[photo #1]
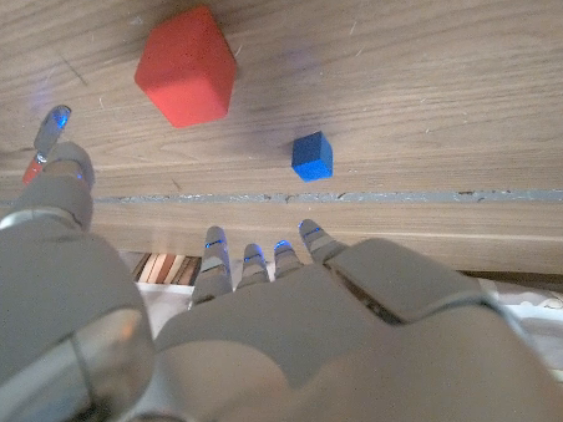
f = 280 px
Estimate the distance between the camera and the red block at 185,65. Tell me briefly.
The red block at 185,65 sits about 13.3 centimeters away.
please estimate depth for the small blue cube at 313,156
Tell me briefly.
22.3 centimeters from the camera.
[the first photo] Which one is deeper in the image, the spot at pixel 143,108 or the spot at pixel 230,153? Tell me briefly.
The farther one is the spot at pixel 230,153.
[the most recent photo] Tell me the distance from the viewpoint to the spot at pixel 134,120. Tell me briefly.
About 22.9 centimeters from the camera.
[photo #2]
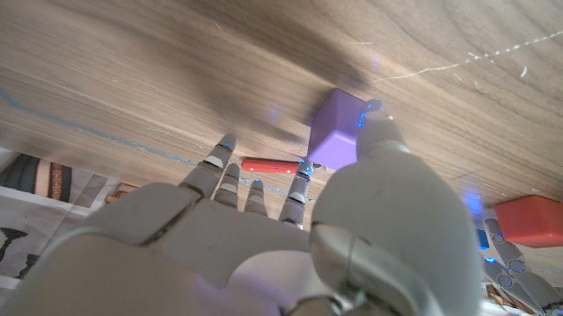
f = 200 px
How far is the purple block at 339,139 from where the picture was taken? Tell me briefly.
Roughly 12.5 centimeters.
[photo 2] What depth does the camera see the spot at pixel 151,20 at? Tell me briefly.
Looks like 13.4 centimeters.
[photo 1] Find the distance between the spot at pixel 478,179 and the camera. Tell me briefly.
27.4 centimeters, roughly.
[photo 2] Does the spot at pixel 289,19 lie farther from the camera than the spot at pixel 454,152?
Nope.
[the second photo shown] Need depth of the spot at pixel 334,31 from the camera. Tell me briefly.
I'd estimate 11.8 centimeters.
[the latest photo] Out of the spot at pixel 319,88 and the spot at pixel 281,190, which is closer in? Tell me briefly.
The spot at pixel 319,88 sits closer.
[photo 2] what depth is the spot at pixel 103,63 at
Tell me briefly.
17.3 centimeters or so.
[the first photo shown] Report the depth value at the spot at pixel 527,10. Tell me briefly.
15.4 centimeters.
